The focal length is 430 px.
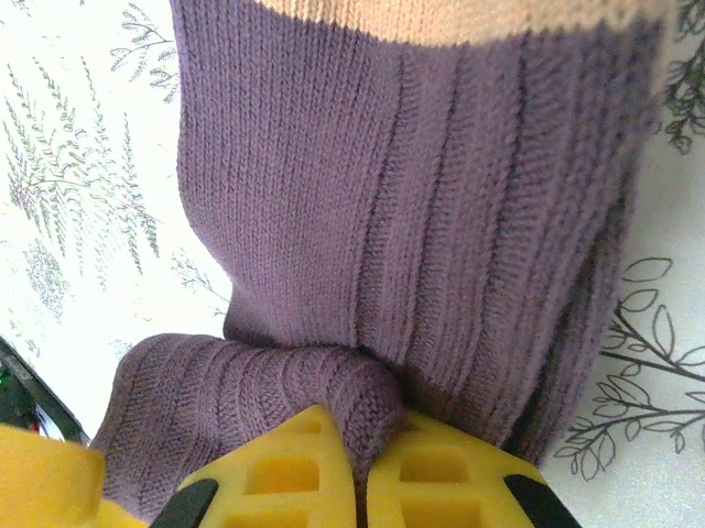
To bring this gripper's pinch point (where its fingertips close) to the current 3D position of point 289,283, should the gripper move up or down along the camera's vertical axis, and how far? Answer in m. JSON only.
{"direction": "up", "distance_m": 0.031}

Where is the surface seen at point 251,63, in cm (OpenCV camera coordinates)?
(-1.9, -3.7, 7.8)

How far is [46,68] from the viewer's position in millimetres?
162

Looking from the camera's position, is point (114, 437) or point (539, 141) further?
point (114, 437)

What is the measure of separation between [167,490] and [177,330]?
75 mm

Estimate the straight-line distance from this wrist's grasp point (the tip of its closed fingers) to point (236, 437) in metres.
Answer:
0.028

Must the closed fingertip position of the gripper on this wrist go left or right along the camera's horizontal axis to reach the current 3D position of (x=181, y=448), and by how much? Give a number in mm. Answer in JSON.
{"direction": "left", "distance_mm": 41}

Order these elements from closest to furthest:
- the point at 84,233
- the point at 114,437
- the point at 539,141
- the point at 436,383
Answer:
the point at 539,141 < the point at 436,383 < the point at 114,437 < the point at 84,233

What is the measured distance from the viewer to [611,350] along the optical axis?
0.069 meters

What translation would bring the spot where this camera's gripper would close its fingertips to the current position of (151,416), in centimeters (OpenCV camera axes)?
(-4.9, 0.0, 0.7)

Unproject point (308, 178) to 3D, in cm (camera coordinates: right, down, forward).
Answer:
(-0.9, -1.6, 8.2)

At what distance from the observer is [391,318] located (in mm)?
80

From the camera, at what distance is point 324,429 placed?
7.9 cm

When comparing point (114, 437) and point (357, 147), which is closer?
point (357, 147)

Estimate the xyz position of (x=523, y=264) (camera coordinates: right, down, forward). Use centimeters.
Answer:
(2.5, 0.0, 6.4)

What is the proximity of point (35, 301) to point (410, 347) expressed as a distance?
0.295m

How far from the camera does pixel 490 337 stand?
0.070 meters

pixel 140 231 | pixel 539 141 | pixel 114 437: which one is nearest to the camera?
pixel 539 141

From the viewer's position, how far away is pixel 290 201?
0.085 metres

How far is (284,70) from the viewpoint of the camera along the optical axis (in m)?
0.076

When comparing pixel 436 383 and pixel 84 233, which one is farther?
pixel 84 233

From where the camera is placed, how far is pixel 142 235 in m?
0.155

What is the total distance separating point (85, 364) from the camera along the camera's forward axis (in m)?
0.251

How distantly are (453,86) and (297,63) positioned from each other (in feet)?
0.093

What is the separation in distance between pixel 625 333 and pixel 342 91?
0.061 m
